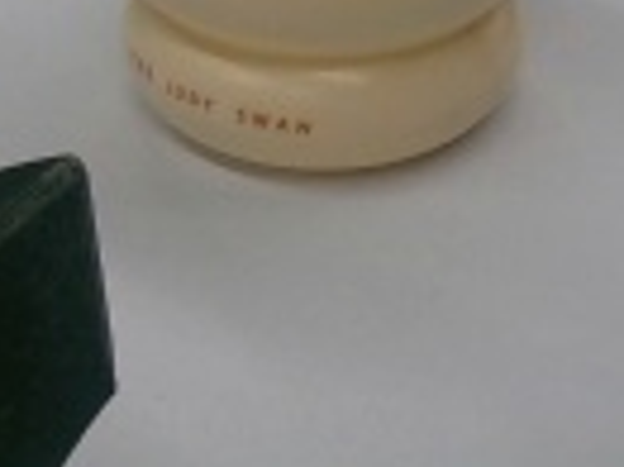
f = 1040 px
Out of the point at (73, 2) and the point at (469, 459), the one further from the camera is the point at (73, 2).
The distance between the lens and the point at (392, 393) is 208 millimetres.
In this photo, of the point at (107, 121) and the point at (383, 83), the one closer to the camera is the point at (383, 83).
